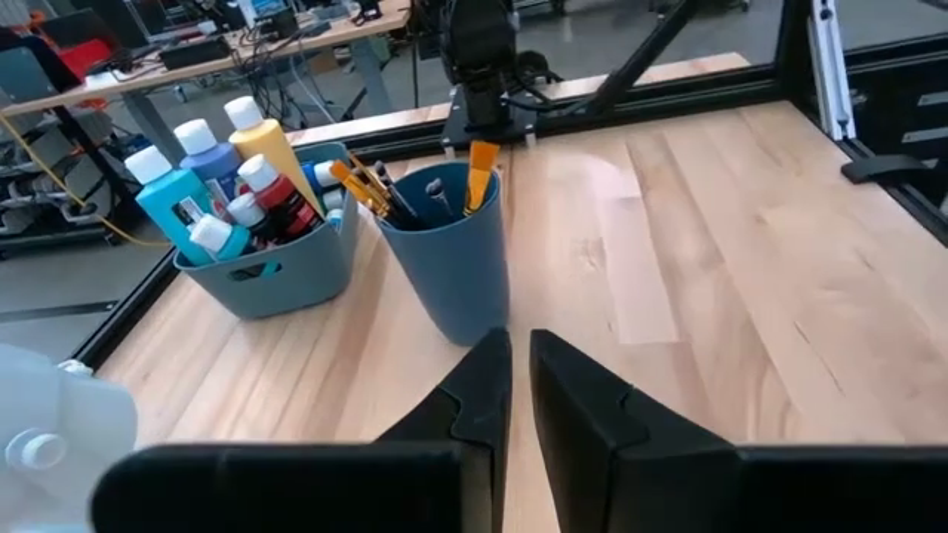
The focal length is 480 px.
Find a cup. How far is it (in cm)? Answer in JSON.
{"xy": [448, 239], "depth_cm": 29.2}
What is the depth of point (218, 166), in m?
0.43
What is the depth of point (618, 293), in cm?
38.4
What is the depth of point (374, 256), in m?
0.50
